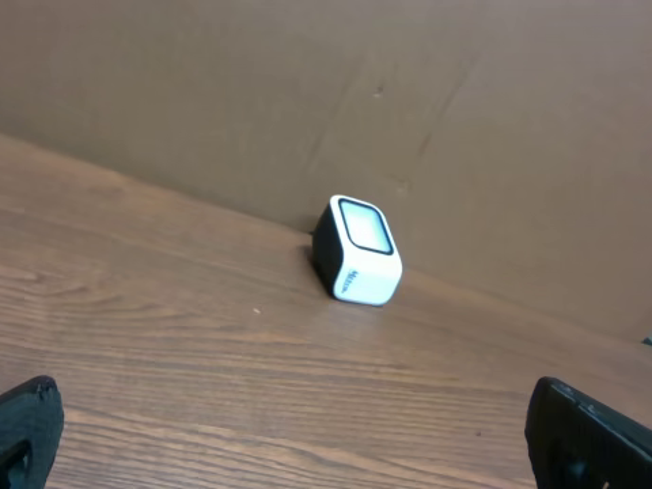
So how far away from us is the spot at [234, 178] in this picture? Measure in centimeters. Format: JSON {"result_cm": 61.5}
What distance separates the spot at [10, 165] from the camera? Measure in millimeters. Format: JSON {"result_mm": 464}
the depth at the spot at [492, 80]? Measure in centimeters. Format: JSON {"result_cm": 62.1}
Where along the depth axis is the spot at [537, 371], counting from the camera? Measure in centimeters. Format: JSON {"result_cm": 62.7}
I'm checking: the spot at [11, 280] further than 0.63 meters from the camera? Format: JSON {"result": false}
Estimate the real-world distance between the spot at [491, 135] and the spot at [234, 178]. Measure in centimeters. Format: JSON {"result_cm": 37.7}
